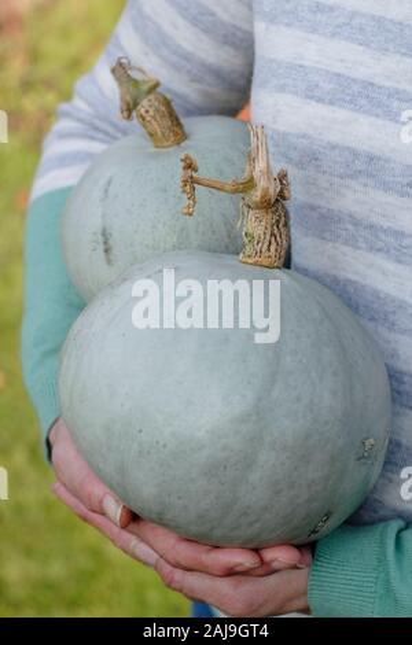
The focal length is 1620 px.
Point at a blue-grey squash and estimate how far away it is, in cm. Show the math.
Pixel: (228, 386)
Endpoints: (183, 159), (273, 542)
Apparent size = √((273 − 183)² + (542 − 159)²) = 393 px
Actual size ≈ 24.4 cm
Distance = focal length × actual size ÷ apparent size = 1620 × 24.4 ÷ 393 = 100.6 cm
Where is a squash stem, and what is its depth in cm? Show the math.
Pixel: (253, 202)
Endpoints: (187, 154), (283, 262)
Apparent size = √((283 − 187)² + (262 − 154)²) = 144 px
Actual size ≈ 9.2 cm
Distance = focal length × actual size ÷ apparent size = 1620 × 9.2 ÷ 144 = 103.5 cm
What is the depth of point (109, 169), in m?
1.13
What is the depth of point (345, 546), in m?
1.12
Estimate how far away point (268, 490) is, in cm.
100.1
